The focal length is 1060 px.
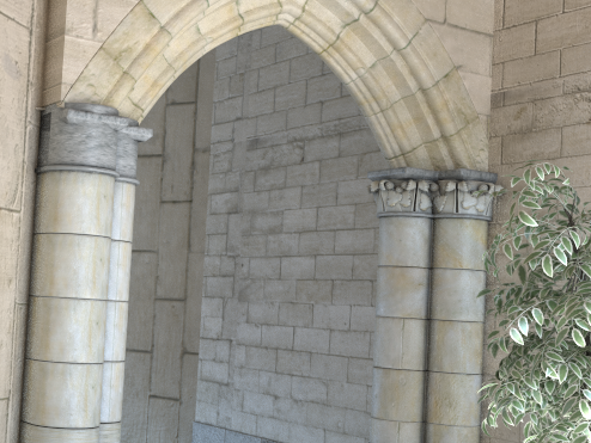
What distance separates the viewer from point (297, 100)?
20.7ft

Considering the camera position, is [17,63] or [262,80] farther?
[262,80]

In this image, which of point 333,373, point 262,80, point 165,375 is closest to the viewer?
point 333,373

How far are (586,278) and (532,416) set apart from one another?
60 centimetres

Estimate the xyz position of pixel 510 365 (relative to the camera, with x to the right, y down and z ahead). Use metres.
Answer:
(0.72, 0.49, 3.70)

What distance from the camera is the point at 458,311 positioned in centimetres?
483

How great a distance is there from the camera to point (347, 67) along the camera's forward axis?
4.81 m

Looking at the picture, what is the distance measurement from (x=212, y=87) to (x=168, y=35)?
308 centimetres

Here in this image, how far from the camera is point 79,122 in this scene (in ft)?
12.4

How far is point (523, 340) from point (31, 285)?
176 cm

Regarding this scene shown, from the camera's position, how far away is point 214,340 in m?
6.83

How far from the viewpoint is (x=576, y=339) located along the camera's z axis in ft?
11.4

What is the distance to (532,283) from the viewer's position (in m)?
3.84

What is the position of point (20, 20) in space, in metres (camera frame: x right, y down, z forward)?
(-0.99, -0.73, 3.76)

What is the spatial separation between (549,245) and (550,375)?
1.82 ft

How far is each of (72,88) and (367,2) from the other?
4.78 ft

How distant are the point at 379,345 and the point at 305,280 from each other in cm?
125

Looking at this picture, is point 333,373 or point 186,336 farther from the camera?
point 186,336

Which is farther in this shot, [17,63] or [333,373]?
[333,373]

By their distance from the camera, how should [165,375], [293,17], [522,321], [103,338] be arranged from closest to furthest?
[522,321] → [103,338] → [293,17] → [165,375]

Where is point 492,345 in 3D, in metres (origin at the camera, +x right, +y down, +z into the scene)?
(0.71, 0.45, 3.95)

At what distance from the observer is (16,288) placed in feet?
12.4

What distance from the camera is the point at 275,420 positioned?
6191 millimetres
